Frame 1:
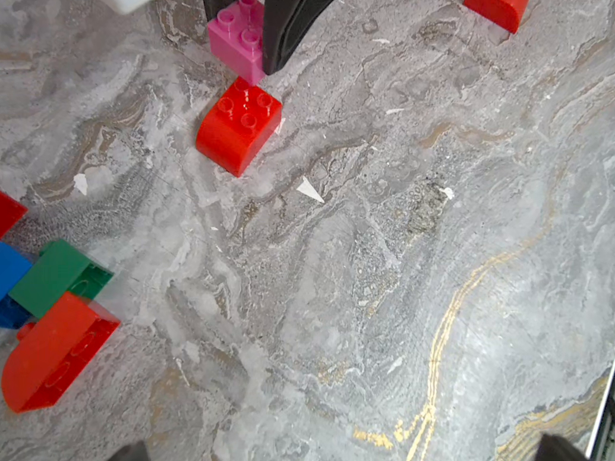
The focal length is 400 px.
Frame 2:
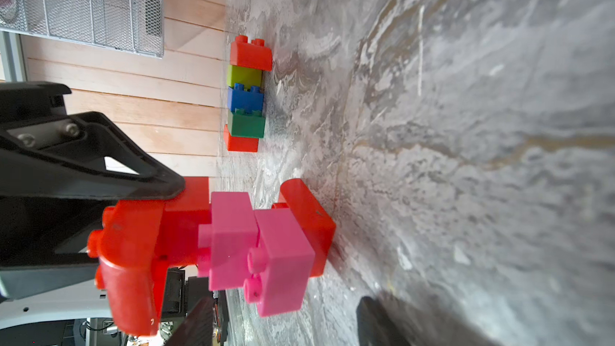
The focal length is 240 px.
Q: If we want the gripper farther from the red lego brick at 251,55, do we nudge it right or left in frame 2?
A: right
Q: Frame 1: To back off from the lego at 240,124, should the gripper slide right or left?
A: right
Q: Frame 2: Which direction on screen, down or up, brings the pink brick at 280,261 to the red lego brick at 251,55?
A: up
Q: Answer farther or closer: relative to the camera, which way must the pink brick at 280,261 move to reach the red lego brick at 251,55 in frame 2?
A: farther
